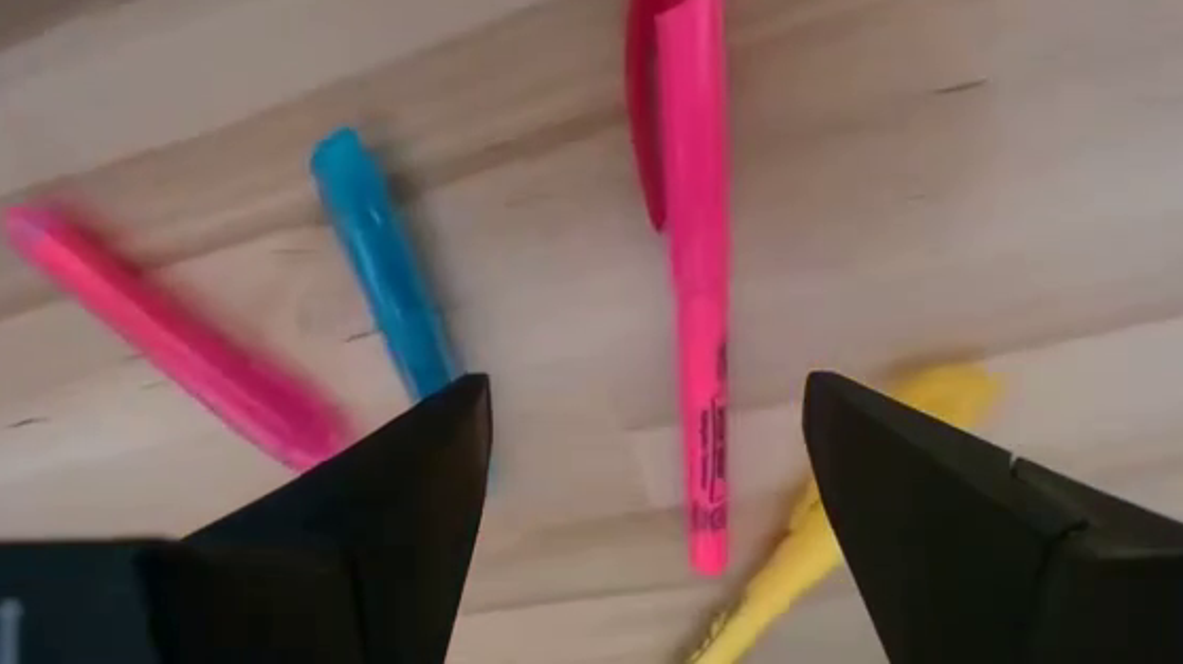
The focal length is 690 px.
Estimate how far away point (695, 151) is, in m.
0.117
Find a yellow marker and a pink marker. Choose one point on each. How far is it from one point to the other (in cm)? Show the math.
Yellow marker: pixel (951, 390), depth ≈ 13.7 cm
Pink marker: pixel (269, 407), depth ≈ 15.5 cm
Offset across the image ≈ 14.6 cm
Depth offset = 15.5 - 13.7 = 1.8 cm
Straight-line distance = √(offset across the image² + depth offset²) = √(14.6² + 1.8²) = 14.7 cm
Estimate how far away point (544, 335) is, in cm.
14.6
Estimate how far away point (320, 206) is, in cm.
13.9
